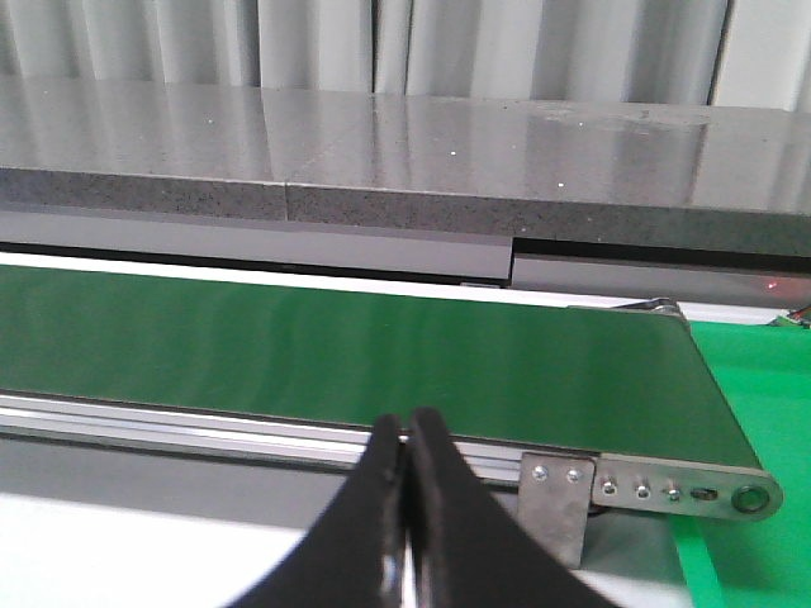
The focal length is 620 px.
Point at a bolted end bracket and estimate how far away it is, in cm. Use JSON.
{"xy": [555, 481], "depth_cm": 29.8}
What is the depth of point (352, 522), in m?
0.08
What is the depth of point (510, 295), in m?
0.61
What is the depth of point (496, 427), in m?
0.31
